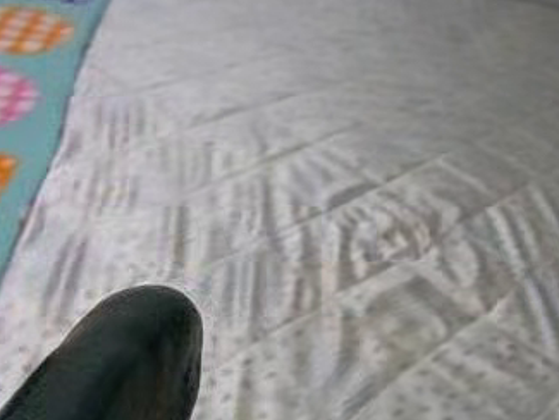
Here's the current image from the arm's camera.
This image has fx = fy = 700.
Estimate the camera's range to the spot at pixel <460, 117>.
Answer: approximately 92 centimetres
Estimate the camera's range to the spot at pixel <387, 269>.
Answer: approximately 63 centimetres
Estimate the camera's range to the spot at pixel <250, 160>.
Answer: approximately 74 centimetres
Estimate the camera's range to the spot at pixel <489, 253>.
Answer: approximately 68 centimetres
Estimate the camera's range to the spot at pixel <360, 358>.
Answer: approximately 54 centimetres
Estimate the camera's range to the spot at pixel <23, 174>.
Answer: approximately 67 centimetres
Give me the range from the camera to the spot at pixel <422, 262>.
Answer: approximately 65 centimetres
